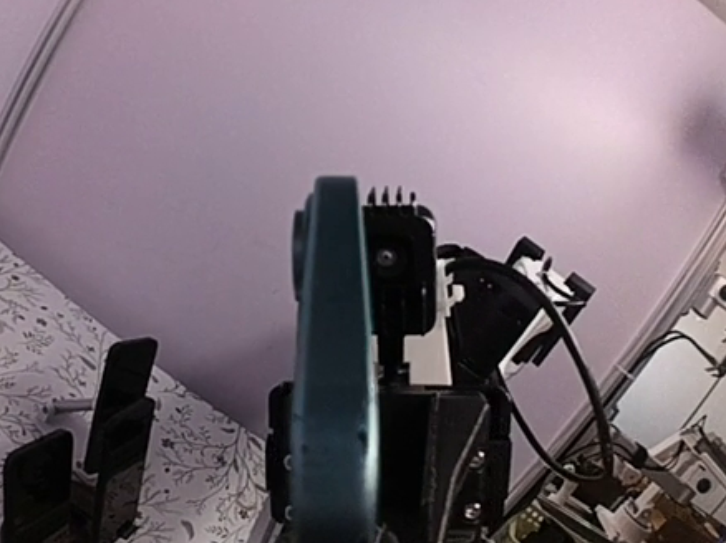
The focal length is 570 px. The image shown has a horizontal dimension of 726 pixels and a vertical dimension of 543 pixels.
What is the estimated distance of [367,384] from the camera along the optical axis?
0.208ft

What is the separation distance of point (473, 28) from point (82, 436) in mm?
718

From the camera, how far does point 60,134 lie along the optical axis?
801 millimetres

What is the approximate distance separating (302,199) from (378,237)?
0.598m

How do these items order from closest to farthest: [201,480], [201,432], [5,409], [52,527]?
[52,527] → [5,409] → [201,480] → [201,432]

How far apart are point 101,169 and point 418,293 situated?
75.2cm

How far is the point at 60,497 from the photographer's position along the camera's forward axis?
13.75 inches

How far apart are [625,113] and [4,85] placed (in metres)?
0.952

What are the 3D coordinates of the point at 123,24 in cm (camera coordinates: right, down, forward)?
(-36.9, -38.7, 76.7)

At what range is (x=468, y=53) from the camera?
0.734 meters

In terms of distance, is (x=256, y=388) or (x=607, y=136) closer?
(x=607, y=136)

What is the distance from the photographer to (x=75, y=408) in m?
0.565

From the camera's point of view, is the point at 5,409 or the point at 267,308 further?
the point at 267,308

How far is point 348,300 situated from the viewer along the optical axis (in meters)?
0.073

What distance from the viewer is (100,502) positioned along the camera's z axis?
40.2cm

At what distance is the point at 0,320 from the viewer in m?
0.627

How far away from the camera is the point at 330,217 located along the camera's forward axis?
0.087 m

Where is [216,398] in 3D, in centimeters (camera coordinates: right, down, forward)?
(-22.4, 19.6, 83.5)

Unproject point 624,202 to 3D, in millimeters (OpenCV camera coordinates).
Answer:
(371, -97, 743)

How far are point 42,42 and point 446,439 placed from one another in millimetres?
901

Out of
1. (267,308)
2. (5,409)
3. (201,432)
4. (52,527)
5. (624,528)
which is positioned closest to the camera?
(52,527)

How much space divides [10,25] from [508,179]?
768 mm

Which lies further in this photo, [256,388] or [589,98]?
[256,388]
